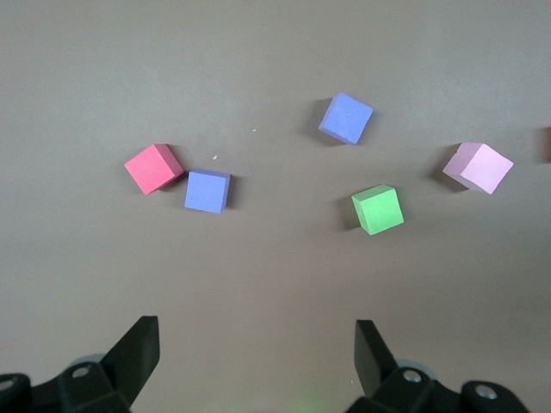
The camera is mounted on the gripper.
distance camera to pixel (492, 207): 60.4 cm.
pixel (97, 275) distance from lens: 62.8 cm.
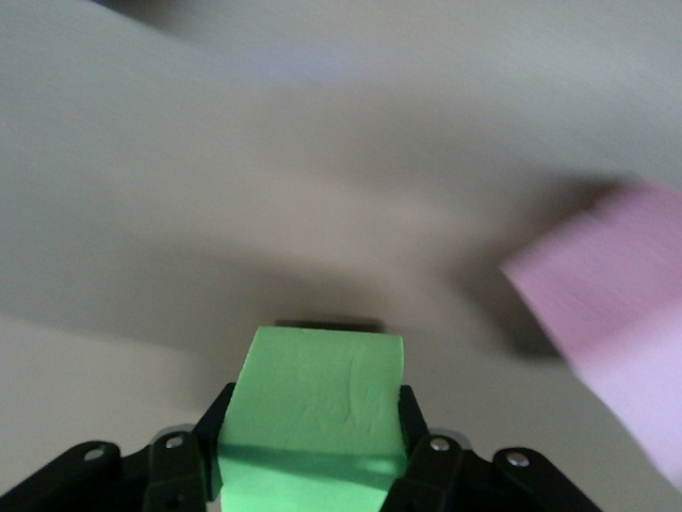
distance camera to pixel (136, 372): 19.9 cm.
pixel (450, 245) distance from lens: 16.4 cm.
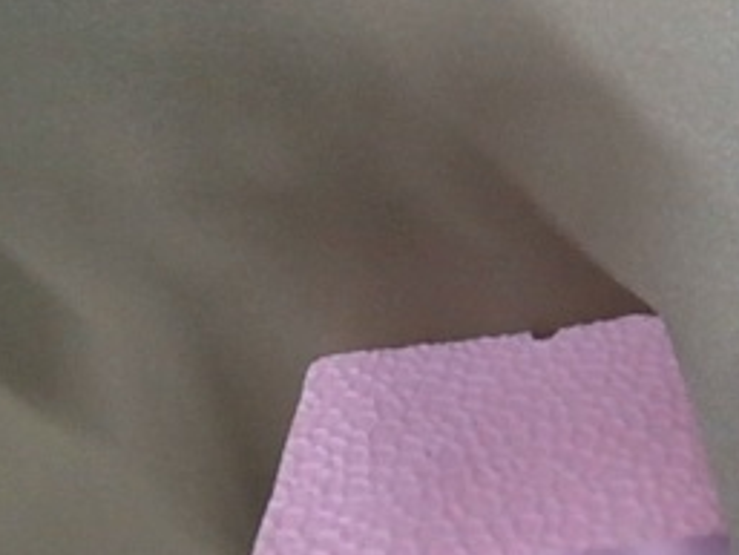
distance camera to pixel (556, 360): 17.6 cm.
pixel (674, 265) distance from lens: 17.9 cm.
